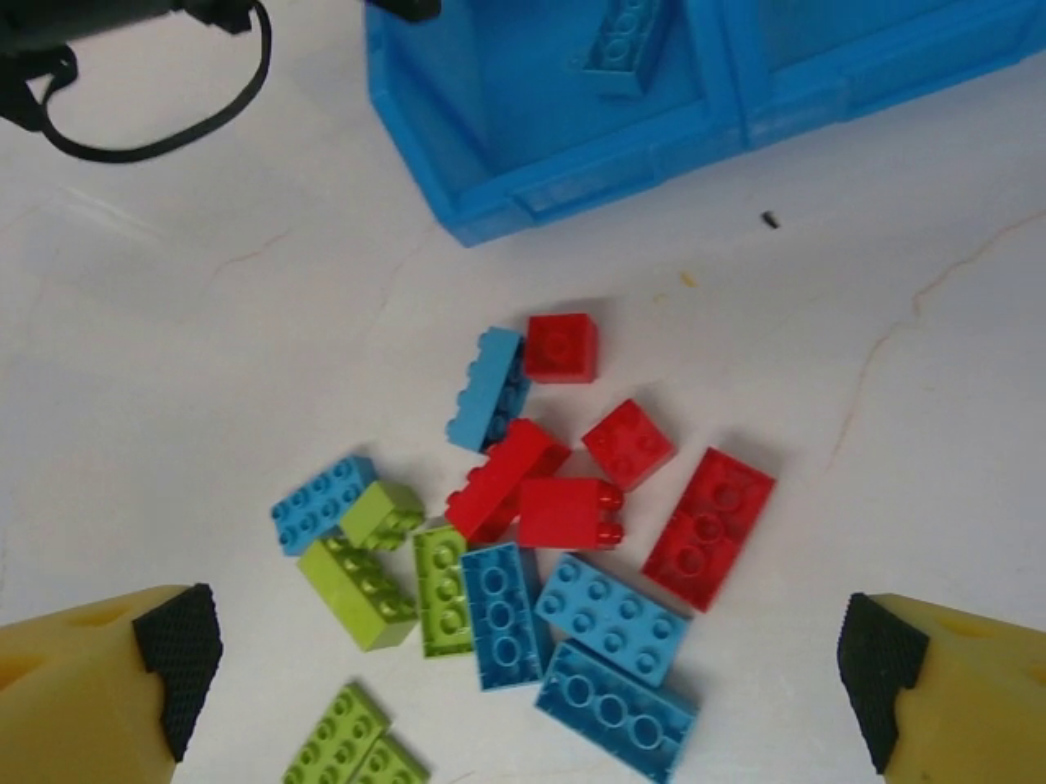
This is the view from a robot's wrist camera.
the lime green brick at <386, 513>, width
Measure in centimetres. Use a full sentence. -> For the lime green brick at <386, 513>, the width is 4 centimetres.
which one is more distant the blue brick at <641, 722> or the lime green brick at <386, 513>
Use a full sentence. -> Of the blue brick at <641, 722> and the lime green brick at <386, 513>, the more remote from the camera is the lime green brick.
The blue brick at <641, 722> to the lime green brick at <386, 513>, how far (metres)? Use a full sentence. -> Measured point to point, the blue brick at <641, 722> and the lime green brick at <386, 513> are 0.15 metres apart.
